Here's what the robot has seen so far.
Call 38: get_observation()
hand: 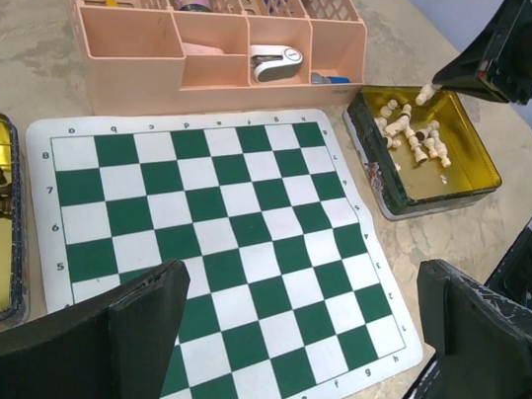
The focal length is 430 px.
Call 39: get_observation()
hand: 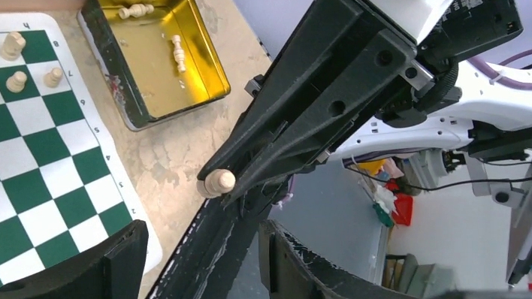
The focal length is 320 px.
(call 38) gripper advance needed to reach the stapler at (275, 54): 39.1 cm.
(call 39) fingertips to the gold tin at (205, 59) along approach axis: 40.1 cm.
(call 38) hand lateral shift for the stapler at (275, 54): Left 5.8 cm.
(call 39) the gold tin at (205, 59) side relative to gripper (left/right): Left.
